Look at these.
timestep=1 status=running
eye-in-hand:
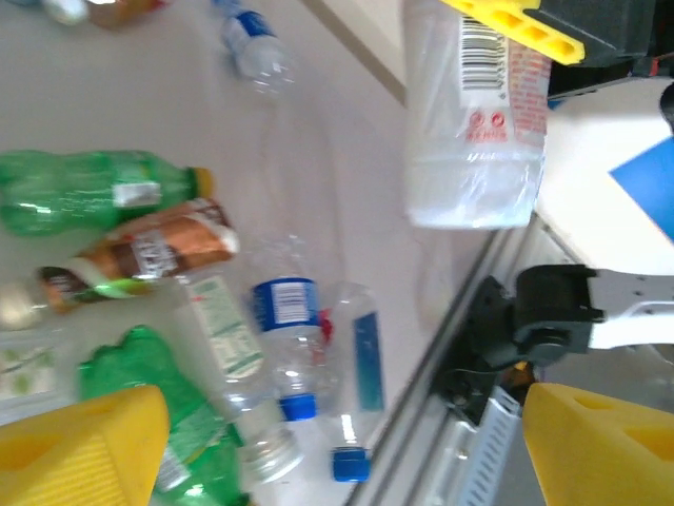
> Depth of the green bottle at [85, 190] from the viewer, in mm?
296 millimetres
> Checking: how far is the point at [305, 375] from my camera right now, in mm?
333 millimetres
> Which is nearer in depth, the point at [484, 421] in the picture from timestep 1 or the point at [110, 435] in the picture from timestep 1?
the point at [110, 435] in the picture from timestep 1
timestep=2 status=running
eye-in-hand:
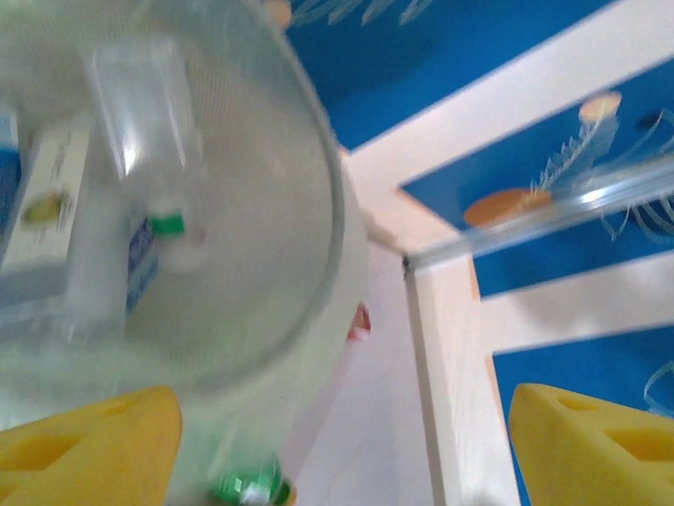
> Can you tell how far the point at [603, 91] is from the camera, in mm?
531 millimetres
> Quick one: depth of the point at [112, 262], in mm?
265 millimetres
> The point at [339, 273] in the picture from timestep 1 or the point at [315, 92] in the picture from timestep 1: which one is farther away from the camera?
the point at [315, 92] in the picture from timestep 1
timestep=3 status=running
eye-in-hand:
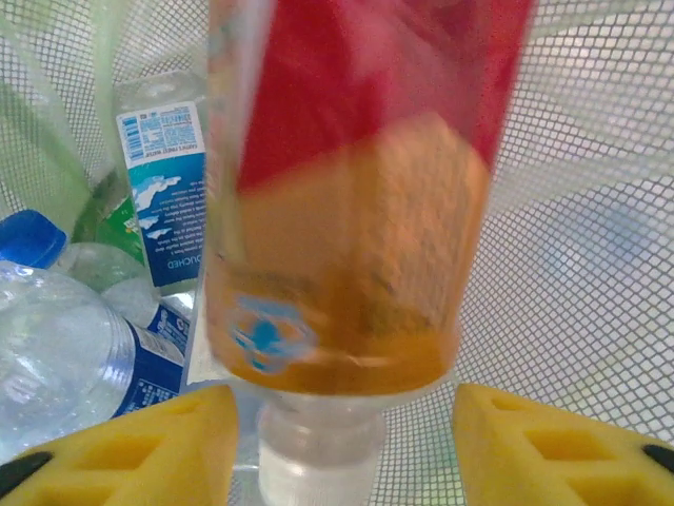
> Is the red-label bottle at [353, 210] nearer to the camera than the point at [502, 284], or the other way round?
the red-label bottle at [353, 210]
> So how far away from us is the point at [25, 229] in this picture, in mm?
174 millimetres
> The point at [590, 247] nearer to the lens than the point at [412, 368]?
no
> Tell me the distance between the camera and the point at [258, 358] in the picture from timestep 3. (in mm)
79 millimetres
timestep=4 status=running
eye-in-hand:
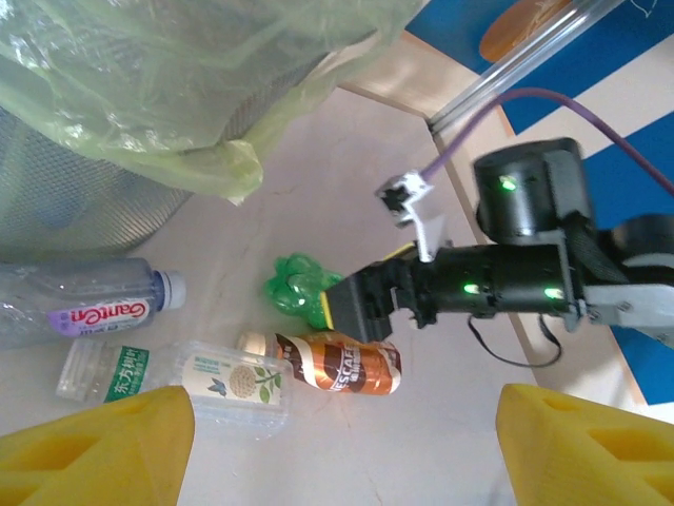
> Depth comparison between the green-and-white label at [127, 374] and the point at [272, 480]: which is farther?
the point at [272, 480]
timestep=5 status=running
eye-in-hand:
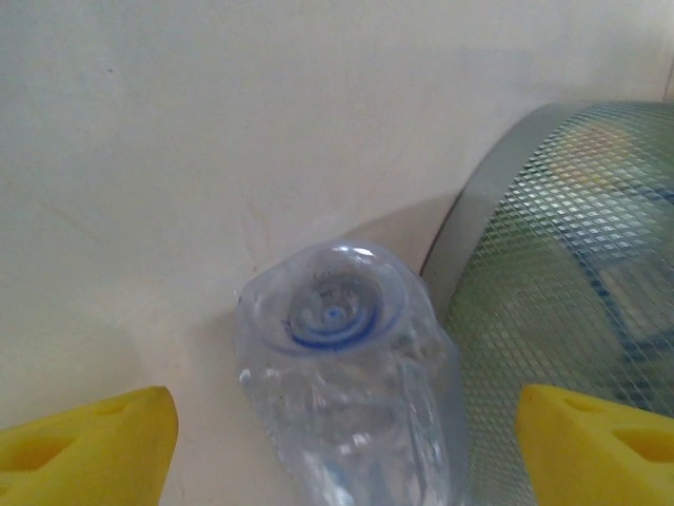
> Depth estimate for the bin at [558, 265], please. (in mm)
134 millimetres
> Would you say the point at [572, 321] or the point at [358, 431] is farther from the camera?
the point at [572, 321]
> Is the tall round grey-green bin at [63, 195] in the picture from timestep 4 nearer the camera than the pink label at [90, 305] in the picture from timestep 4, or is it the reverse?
the tall round grey-green bin
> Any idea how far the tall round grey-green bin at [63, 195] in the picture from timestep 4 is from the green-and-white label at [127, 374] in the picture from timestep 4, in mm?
124 millimetres
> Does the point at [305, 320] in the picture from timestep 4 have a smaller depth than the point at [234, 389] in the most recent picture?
no
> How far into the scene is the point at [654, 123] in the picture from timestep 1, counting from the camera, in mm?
544 millimetres
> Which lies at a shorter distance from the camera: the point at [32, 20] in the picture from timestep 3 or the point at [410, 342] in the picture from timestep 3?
the point at [410, 342] in the picture from timestep 3
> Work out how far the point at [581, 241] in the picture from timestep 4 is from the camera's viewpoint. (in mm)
266 millimetres
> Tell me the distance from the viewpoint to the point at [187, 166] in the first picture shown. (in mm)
409 millimetres
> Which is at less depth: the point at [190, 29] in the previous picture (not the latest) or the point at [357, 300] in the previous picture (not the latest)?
the point at [190, 29] in the previous picture (not the latest)
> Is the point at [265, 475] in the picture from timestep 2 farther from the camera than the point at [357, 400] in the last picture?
yes
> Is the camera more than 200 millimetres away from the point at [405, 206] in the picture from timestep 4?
yes
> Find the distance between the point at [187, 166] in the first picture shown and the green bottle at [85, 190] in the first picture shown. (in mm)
124 millimetres
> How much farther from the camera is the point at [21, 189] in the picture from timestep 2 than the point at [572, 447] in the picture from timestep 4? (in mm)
192 millimetres
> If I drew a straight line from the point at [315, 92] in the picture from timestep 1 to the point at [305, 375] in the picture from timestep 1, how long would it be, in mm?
381 millimetres
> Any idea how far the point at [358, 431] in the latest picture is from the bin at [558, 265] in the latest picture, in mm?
88 millimetres
